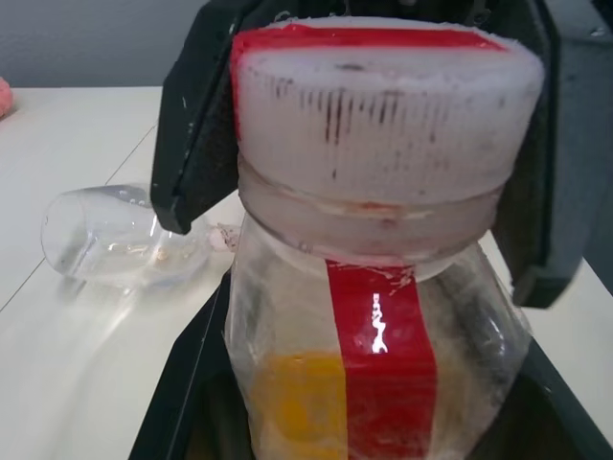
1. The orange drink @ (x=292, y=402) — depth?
5.5 cm
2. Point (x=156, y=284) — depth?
24.4 cm
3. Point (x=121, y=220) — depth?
22.8 cm
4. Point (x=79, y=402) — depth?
19.5 cm
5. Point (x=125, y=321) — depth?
23.1 cm
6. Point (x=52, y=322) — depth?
23.2 cm
